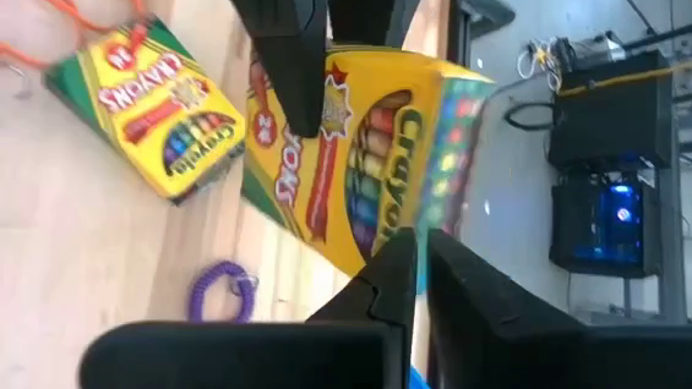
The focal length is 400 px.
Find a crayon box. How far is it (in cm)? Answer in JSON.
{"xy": [140, 91], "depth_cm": 24.3}
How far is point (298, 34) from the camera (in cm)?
11.7
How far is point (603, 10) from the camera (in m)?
3.111
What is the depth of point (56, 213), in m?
0.233
